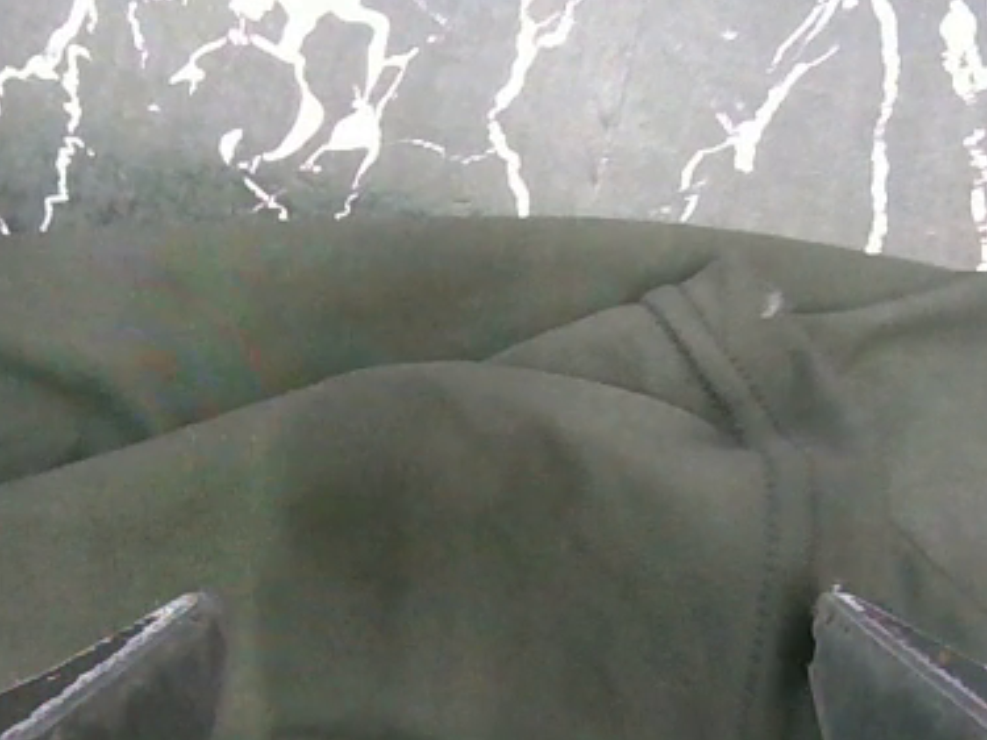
Input: In this image, is the cloth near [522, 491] less than 0.04 metres from the tips of the fingers?
Output: yes
